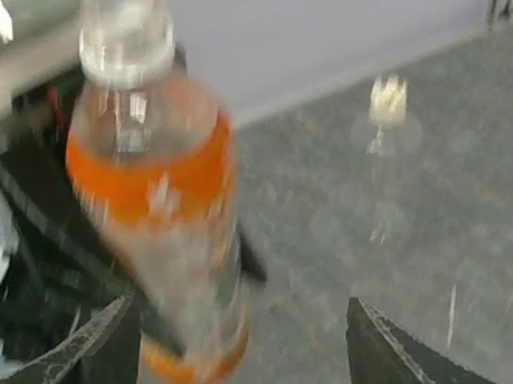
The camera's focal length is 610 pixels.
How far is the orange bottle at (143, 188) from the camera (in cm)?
22.7
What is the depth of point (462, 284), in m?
0.618
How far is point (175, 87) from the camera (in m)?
0.205
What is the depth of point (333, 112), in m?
0.817
